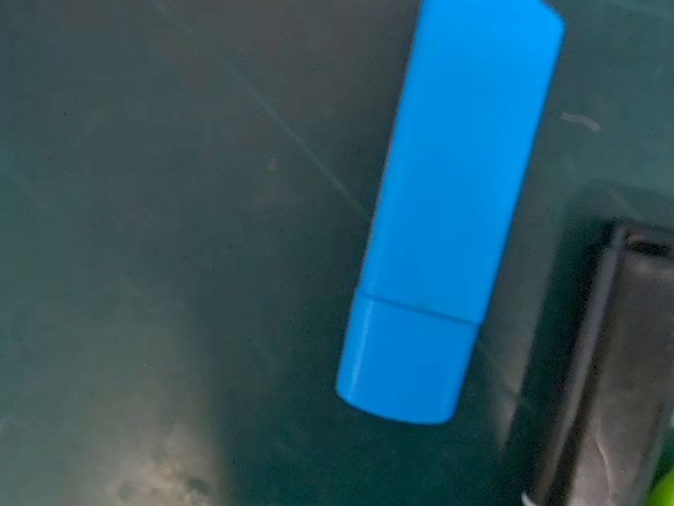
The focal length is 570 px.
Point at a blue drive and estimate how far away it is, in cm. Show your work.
Pixel: (490, 31)
Opposite edges: (384, 171), (516, 202)
Span in the image = √((516 − 384)² + (202 − 171)²) = 136 px
True span ≈ 1.7 cm
Distance from the camera = focal length × true span / span in the image = 570 × 1.7 / 136 = 7.1 cm
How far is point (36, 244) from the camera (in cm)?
7.6
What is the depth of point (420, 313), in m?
0.076
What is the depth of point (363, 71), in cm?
7.3
